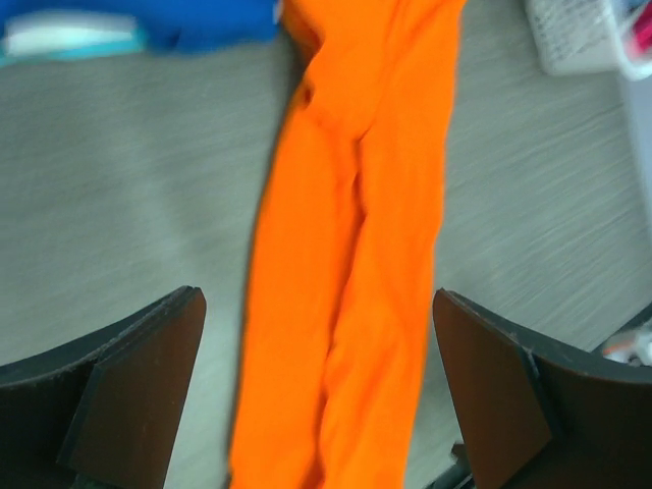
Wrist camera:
**Compute the lateral displacement of the orange cloth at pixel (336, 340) from the center of the fingertips.**
right: 0.013 m

**If we only count the gripper's forward direction, how far is the orange cloth from the fingertips?
Options: 0.013 m | 0.085 m | 0.024 m | 0.045 m**
0.085 m

